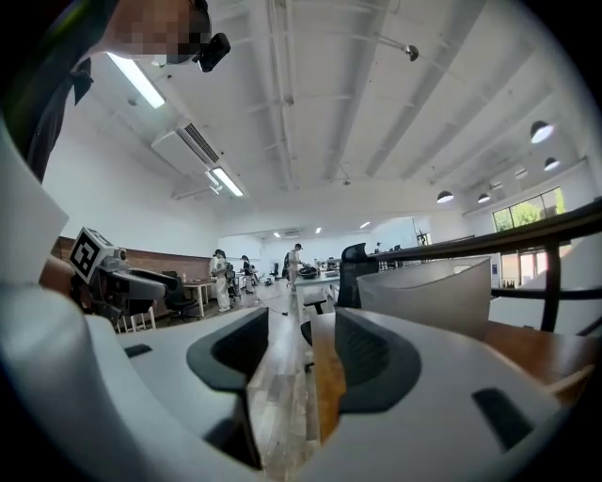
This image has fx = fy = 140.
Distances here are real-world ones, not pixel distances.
How long would a straight line from the spot at 327,178 to the spot at 176,263 be? Answer: ~4.74 meters.
How long would a straight line from the spot at 190,304 to the spot at 320,282 be? Answer: ~2.42 meters.
How long would a straight line from the spot at 411,187 to the spot at 416,281 be? Answer: ~5.61 meters.
How far is the spot at 320,282 from me, looking through this camera? Answer: ~1.90 meters.
Quick sanity check: the spot at 416,281 more than 0.2 meters out from the camera? (Y/N) Answer: Y.
Is the spot at 176,263 set back farther from the camera than the spot at 327,178? (Y/N) Answer: N.
Tell me how far into the scene the spot at 308,221 sits, measured from the camera. Answer: ~4.25 meters.
